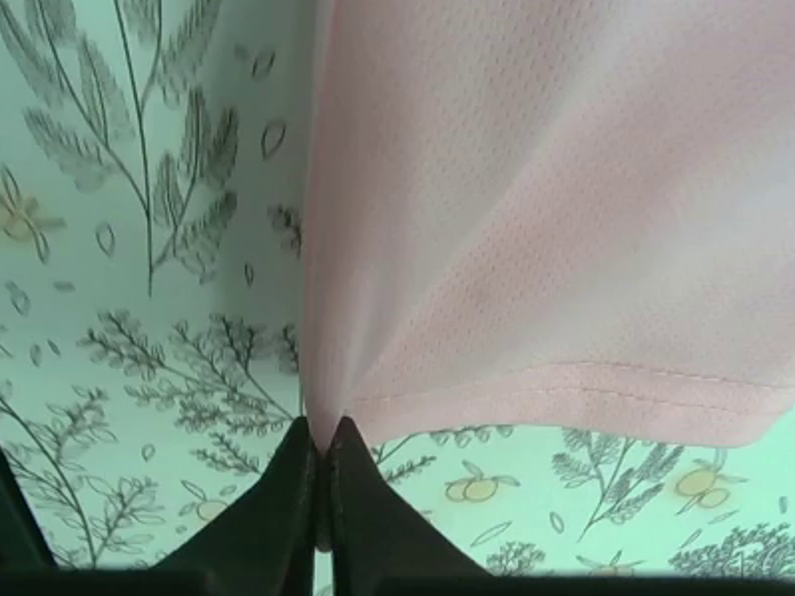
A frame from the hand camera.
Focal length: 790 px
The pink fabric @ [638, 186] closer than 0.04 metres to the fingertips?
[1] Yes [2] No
2
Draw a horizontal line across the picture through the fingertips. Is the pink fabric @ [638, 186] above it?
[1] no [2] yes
2
